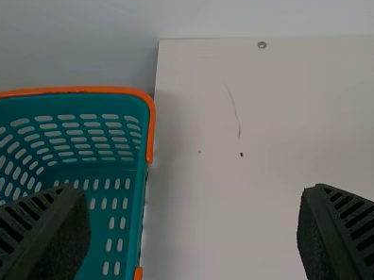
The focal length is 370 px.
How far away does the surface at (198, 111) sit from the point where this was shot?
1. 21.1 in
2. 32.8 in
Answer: 1
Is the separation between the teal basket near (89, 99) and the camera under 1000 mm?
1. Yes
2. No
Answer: 1
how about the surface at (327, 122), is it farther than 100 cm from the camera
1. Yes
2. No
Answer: 2
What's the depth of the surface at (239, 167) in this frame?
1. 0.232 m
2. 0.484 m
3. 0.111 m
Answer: 2
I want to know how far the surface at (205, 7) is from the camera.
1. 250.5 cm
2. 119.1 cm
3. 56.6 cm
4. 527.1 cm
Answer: 3
